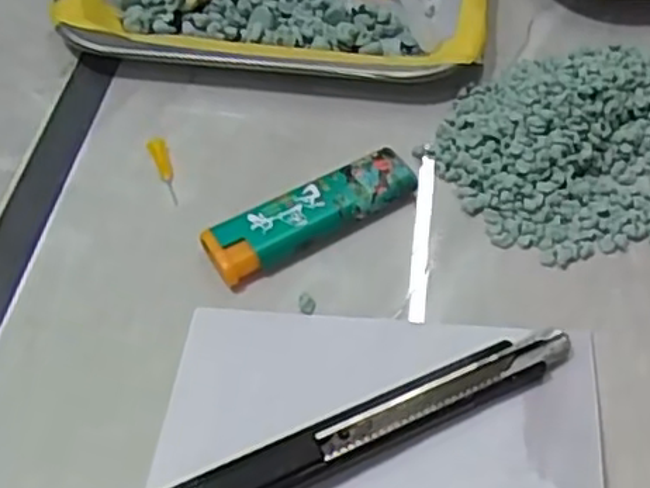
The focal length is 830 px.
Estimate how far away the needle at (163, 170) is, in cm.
32.1
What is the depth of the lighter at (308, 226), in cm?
30.5
